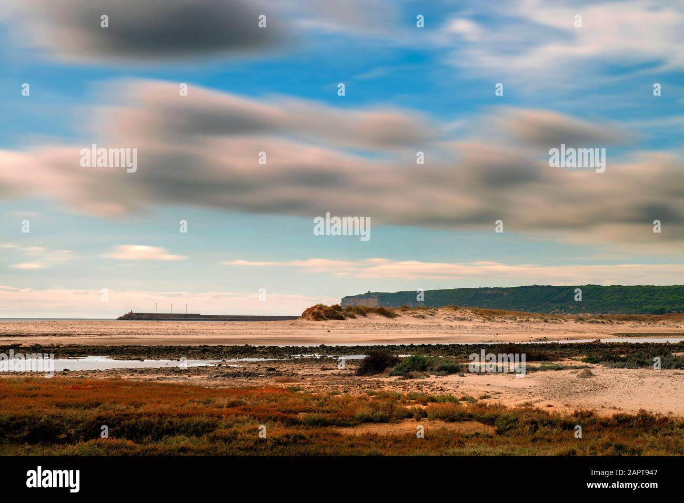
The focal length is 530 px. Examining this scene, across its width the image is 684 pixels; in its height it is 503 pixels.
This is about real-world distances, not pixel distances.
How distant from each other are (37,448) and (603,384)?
23.5 m

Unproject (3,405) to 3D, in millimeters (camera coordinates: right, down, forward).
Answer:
(-12438, 5654, 19453)

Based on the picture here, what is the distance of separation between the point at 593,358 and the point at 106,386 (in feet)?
104

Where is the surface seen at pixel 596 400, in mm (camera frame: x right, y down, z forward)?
(10816, 6307, 22469)

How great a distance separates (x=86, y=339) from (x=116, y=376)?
43.8 metres

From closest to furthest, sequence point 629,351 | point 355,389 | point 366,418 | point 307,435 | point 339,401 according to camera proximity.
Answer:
point 307,435 → point 366,418 → point 339,401 → point 355,389 → point 629,351

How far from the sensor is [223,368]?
39.9 meters

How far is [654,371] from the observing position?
97.3 feet

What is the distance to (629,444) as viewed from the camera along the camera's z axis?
1491 centimetres

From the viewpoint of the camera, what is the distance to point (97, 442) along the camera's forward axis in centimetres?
1545

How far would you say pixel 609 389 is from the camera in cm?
2428

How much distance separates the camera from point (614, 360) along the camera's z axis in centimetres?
3641

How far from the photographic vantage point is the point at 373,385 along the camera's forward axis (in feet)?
100

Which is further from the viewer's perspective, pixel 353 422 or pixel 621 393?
pixel 621 393

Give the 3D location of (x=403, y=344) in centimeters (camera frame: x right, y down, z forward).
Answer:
(764, 1148, 6544)

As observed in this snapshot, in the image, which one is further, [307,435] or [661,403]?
[661,403]

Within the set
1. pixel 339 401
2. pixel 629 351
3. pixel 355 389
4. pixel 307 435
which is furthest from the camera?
pixel 629 351

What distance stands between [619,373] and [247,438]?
73.6 ft

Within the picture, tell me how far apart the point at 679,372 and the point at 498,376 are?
30.9ft

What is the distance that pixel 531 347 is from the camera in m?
54.4

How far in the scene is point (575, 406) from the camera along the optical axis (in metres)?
21.7

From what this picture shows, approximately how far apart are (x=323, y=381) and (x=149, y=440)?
16967 millimetres

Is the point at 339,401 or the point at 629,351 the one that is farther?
the point at 629,351
